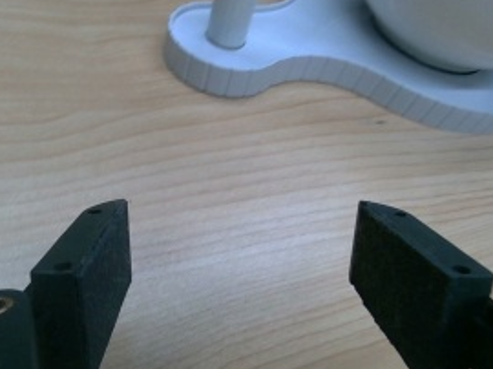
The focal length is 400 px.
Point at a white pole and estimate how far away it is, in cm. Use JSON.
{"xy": [227, 21], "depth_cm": 18.3}
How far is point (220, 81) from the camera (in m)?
0.186
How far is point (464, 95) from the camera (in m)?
0.216
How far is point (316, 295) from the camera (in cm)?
14.3
